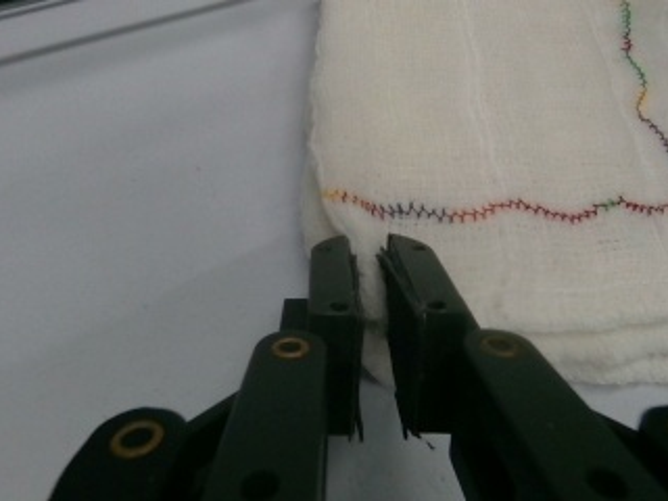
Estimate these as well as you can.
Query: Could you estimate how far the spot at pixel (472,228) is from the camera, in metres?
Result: 0.100 metres
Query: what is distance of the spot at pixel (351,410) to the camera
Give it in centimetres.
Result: 7.8 centimetres
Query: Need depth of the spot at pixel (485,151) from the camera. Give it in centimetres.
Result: 11.1 centimetres
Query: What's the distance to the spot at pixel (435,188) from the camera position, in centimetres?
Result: 10.2 centimetres
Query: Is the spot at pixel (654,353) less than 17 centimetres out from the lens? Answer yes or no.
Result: Yes
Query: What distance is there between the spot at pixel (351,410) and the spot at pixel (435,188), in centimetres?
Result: 5.2 centimetres
